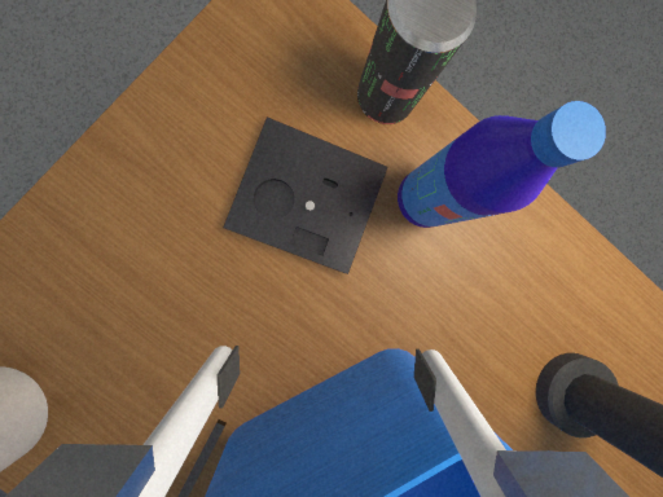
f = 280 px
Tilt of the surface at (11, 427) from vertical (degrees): 0
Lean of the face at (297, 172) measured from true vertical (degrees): 90
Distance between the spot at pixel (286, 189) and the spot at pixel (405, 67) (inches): 6.1
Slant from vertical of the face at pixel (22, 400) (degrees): 0
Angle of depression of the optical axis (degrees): 84
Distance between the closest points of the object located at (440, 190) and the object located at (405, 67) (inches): 2.2
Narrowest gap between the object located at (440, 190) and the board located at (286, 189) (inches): 0.9
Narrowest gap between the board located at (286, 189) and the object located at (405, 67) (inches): 1.7
